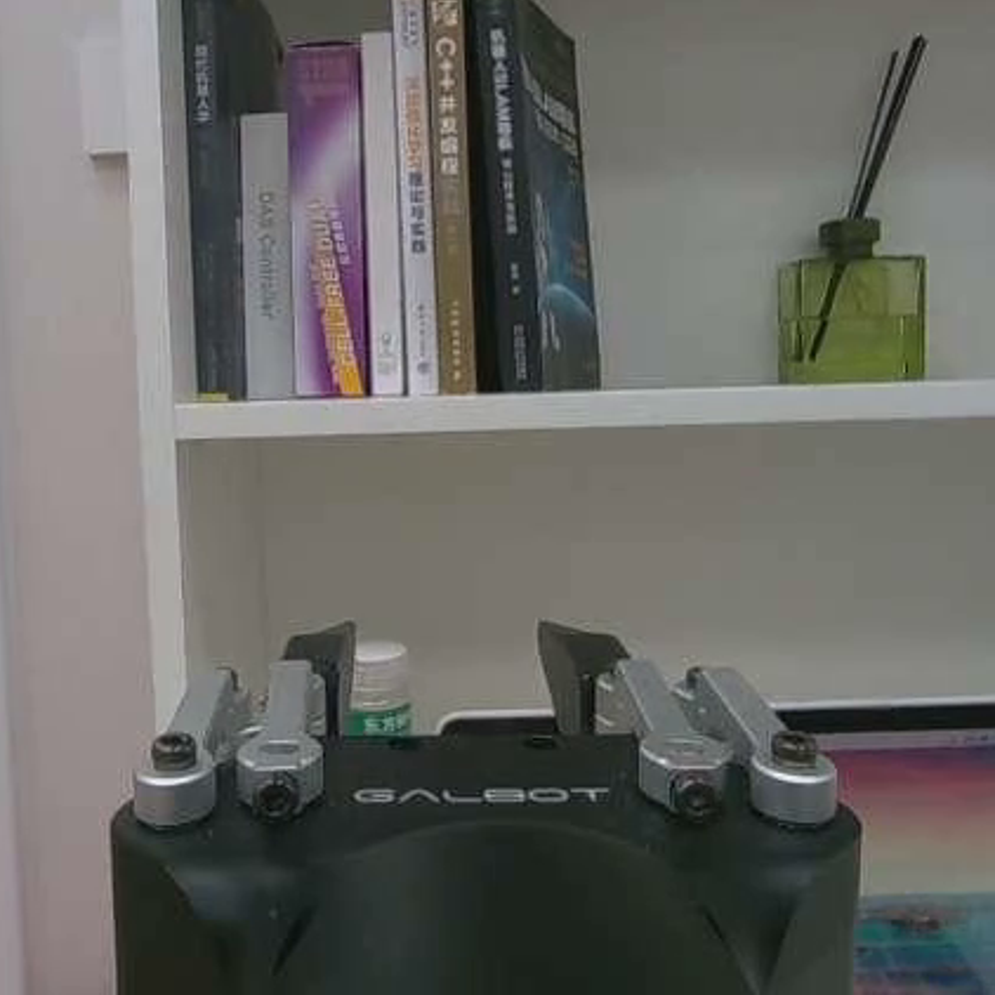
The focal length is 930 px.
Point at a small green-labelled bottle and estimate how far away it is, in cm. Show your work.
Pixel: (849, 300)
Edges: (779, 300), (925, 300)
Size in pixels = 925 - 779 = 146 px
Physical size: about 9.9 cm
Depth = focal length * physical size / size in pixels = 930 * 9.9 / 146 = 63.1 cm
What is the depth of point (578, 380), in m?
0.63
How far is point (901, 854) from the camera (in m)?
0.39
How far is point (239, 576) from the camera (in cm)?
62.9
